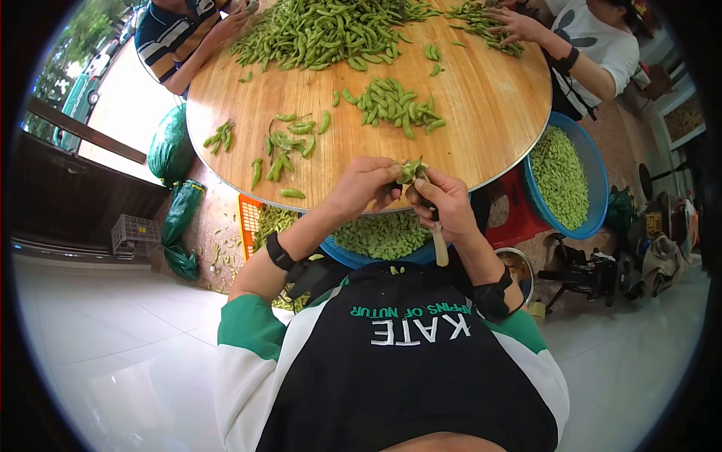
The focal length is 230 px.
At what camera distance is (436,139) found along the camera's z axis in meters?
0.410

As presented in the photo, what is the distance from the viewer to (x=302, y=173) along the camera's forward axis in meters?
0.422

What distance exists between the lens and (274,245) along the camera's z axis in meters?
0.310

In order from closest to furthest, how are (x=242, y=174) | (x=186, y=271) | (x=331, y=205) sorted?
(x=331, y=205), (x=242, y=174), (x=186, y=271)

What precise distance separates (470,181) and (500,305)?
0.226 meters

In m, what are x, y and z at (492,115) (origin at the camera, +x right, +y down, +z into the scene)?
(0.275, -0.221, 0.409)

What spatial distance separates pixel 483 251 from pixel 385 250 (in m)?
0.302

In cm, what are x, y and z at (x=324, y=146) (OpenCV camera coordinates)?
(-7.7, -13.8, 42.8)

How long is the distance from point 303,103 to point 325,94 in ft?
0.172

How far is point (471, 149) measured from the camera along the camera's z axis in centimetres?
40.0

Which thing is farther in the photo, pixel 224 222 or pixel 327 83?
pixel 224 222

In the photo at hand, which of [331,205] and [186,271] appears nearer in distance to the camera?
[331,205]

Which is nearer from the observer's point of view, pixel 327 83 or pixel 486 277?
pixel 486 277

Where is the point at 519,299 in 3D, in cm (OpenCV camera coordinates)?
(27.4, 14.3, 32.3)

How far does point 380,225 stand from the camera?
603 mm

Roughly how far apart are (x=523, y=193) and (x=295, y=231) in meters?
0.729

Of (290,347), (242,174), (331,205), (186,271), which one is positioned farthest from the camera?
(186,271)

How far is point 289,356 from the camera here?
0.603 ft

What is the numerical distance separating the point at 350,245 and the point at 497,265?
1.189ft

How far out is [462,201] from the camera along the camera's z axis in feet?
0.957

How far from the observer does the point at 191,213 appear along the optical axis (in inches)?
50.29

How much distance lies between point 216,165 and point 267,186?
0.164 metres

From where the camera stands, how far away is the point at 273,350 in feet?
0.675
